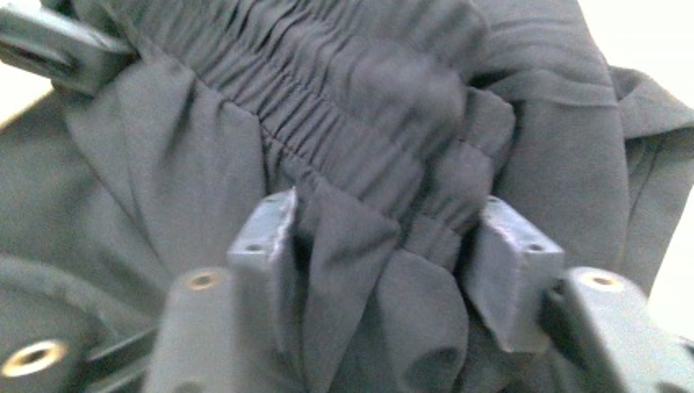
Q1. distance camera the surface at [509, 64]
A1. Approx. 11.2 cm

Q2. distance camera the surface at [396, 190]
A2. Approx. 8.9 cm

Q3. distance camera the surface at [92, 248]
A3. Approx. 13.9 cm

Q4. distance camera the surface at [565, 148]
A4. Approx. 10.6 cm

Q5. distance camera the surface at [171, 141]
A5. Approx. 12.7 cm

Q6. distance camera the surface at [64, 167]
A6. Approx. 16.0 cm

